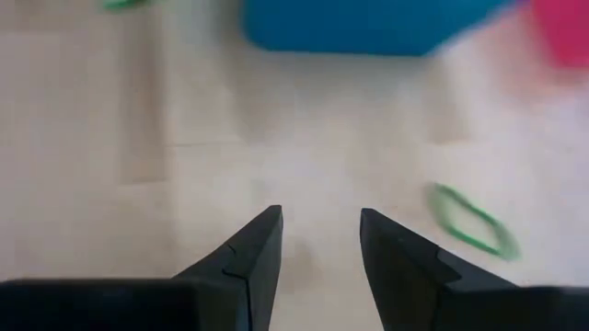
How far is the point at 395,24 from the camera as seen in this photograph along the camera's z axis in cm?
19.9

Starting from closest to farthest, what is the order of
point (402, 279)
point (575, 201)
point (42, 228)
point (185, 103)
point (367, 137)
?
point (402, 279), point (42, 228), point (185, 103), point (367, 137), point (575, 201)

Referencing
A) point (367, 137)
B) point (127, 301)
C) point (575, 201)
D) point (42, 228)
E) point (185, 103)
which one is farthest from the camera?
point (575, 201)

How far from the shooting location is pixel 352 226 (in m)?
0.198

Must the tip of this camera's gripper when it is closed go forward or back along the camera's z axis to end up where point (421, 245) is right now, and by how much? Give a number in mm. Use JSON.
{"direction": "back", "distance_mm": 34}

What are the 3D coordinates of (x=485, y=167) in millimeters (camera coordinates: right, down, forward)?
(153, 0, 240)

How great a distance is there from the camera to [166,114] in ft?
0.607

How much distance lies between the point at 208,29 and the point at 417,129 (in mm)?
171

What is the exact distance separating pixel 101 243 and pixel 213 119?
94mm

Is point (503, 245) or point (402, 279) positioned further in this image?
point (503, 245)

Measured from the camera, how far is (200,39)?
204 millimetres

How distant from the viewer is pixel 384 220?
9.3cm

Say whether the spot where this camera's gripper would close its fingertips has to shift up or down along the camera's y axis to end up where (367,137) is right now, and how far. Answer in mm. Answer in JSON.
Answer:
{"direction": "up", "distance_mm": 41}

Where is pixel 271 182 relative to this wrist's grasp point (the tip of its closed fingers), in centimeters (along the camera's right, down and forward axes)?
(-2.7, -0.9, 8.2)

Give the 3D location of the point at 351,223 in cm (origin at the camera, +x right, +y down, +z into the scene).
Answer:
(3.6, 3.7, 19.8)

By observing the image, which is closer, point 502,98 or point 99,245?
point 99,245

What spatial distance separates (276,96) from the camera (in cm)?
20.8

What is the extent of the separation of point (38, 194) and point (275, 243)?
14.8 centimetres

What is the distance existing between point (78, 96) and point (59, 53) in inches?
1.18

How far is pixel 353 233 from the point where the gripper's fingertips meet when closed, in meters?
0.095

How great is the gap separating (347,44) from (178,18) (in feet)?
0.393

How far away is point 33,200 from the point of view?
155 millimetres

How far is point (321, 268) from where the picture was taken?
185 millimetres

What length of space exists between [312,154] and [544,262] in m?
0.202

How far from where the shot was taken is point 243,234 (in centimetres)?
7.9

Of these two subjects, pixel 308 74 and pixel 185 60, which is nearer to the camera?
pixel 185 60

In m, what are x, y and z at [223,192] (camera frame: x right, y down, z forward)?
(-0.044, 0.015, 0.182)
